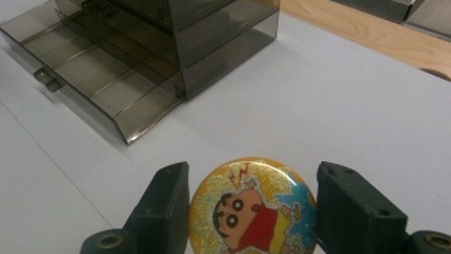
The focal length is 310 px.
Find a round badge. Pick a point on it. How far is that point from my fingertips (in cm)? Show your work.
Where the fingertips would meet: pixel (250, 187), depth ≈ 11.2 cm
Round badge: pixel (253, 209), depth ≈ 8.6 cm
Ahead = object depth - fingertip depth = 8.6 - 11.2 = -2.6 cm
Right of the fingertips ≈ -0.1 cm
Down from the fingertips ≈ 0.4 cm
Total distance = √(ahead² + right² + down²) = √((-2.6)² + (-0.1)² + 0.4²) = 2.6 cm
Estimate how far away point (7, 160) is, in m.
0.26
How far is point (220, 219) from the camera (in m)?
0.09
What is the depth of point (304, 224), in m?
0.09
